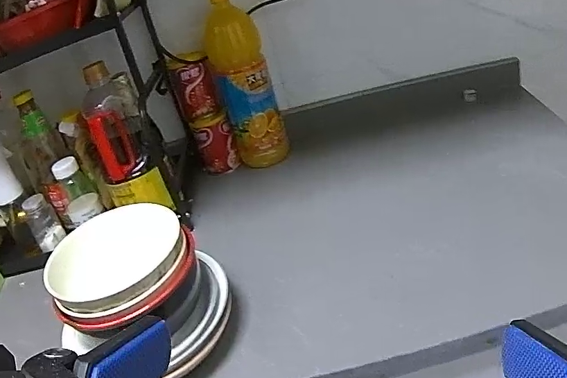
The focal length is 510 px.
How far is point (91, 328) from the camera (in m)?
0.41
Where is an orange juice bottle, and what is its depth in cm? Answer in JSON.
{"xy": [233, 45], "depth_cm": 68.6}
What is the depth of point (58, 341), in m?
0.55
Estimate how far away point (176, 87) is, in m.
0.73
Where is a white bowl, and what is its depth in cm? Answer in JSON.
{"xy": [102, 264], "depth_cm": 49.9}
